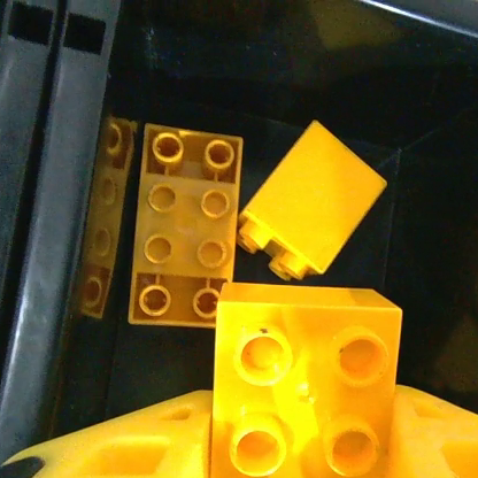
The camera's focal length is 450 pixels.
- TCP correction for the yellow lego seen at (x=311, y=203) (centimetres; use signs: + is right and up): (0.4, 2.2)
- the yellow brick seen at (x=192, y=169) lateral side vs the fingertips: left
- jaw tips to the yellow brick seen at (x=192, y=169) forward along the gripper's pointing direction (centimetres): 7.7
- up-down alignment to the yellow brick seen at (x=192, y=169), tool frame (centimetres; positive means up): 3.0
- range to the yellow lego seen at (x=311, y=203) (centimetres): 14.1
